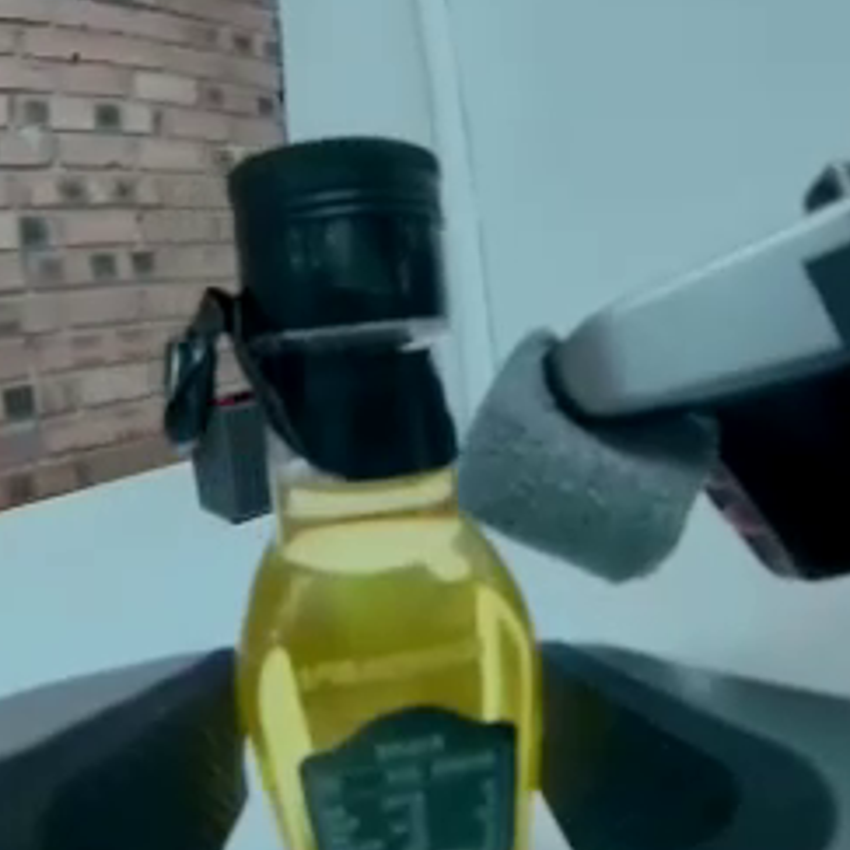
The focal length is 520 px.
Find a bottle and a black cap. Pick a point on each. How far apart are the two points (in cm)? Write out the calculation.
Bottle: pixel (390, 669), depth ~ 7.3 cm
Black cap: pixel (334, 215), depth ~ 7.0 cm
Difference across the image ~ 6.6 cm
Depth difference = 7.3 - 7.0 = 0.3 cm
Straight-line distance = sqrt(difference across the image**2 + depth difference**2) = sqrt(6.6**2 + 0.3**2) = 6.6 cm
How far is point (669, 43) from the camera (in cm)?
45.5
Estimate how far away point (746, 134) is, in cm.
42.4
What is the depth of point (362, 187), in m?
0.070
